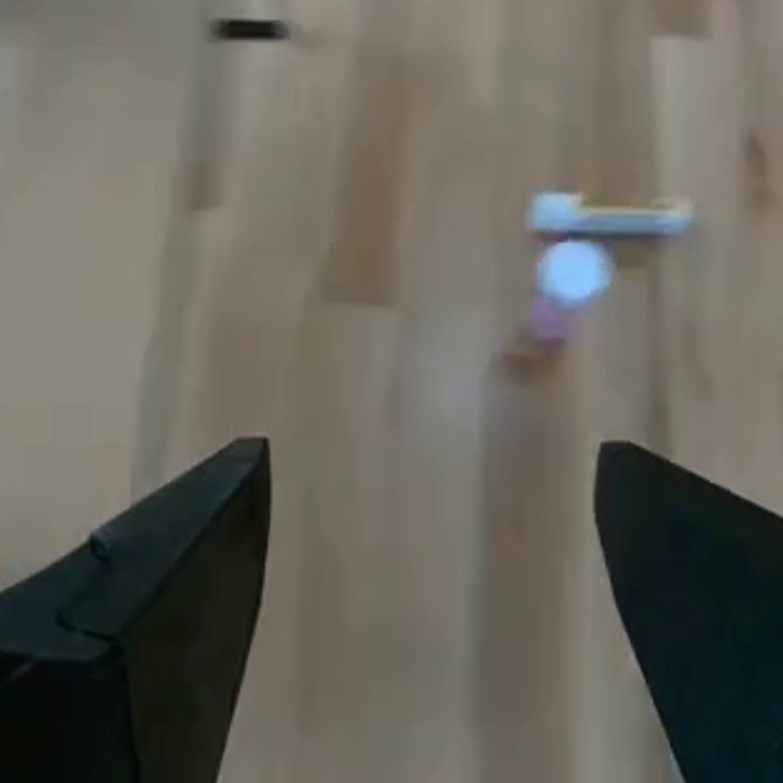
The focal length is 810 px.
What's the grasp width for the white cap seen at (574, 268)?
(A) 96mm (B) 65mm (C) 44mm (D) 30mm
(D)

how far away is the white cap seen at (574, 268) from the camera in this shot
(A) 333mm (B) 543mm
(A)

